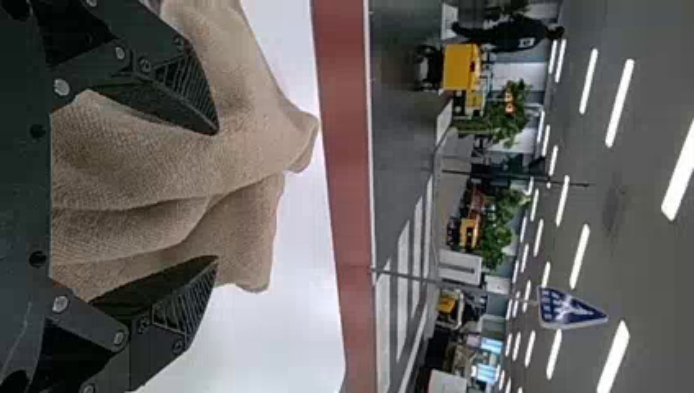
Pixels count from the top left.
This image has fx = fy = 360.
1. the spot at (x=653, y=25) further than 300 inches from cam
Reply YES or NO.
NO
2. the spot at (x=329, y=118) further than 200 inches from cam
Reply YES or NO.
NO
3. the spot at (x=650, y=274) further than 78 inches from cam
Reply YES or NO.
YES
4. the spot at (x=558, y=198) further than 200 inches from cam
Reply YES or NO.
YES
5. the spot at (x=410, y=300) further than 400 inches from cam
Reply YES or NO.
NO
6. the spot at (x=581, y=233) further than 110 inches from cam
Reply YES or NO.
YES
